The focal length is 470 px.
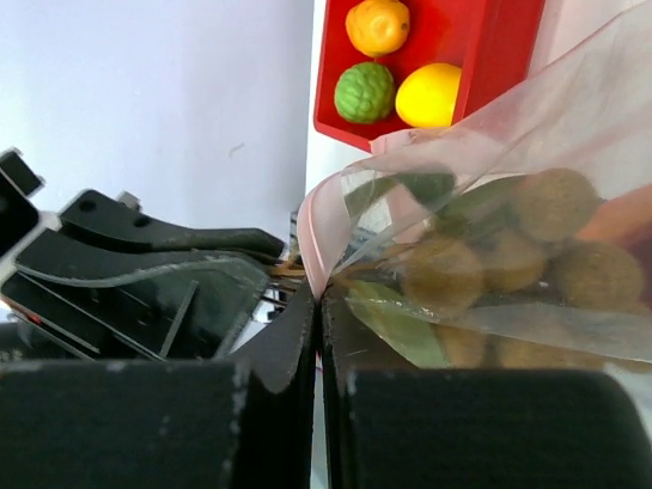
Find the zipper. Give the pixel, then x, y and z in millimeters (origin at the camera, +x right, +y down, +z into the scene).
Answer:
[306,234], at (-6, -4, 151)

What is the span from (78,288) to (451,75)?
1.160ft

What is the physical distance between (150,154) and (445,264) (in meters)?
0.695

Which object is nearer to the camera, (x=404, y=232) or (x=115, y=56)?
(x=404, y=232)

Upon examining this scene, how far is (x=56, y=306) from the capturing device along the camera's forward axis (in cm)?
20.0

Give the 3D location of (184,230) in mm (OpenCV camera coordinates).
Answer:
(-62, -7, 202)

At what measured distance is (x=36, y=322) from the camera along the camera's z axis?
0.205 metres

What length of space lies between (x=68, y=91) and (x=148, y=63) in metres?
0.128

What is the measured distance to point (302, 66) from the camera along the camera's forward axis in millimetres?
830

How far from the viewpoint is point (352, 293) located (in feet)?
0.470

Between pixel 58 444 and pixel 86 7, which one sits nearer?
pixel 58 444

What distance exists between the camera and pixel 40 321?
0.203 meters

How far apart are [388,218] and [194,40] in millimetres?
701

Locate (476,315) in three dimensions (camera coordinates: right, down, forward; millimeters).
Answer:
(54, 24, 167)

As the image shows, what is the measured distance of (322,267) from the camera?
14.2 cm

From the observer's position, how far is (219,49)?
0.762 meters

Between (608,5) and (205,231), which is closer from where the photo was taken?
(205,231)

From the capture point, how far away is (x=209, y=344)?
20.5 centimetres
